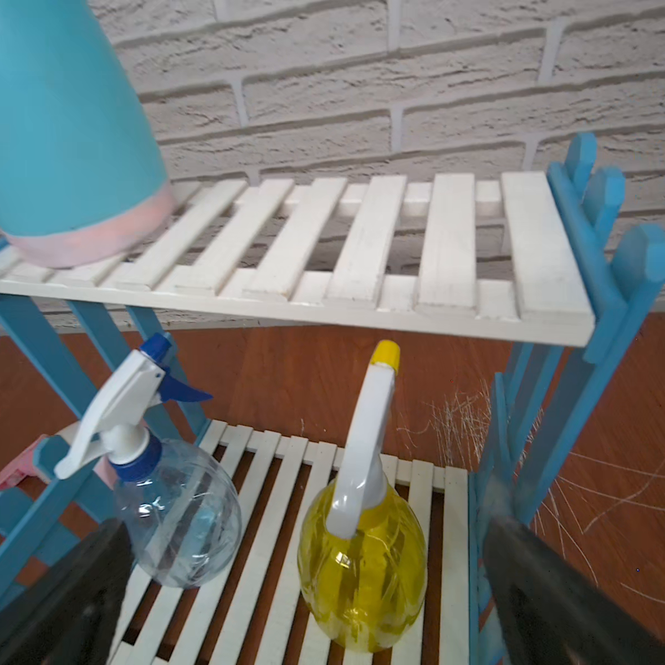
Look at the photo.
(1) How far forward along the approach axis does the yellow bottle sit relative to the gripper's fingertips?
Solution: Around 0.079 metres forward.
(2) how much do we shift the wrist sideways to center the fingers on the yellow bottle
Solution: For the yellow bottle: 0.029 metres to the right.
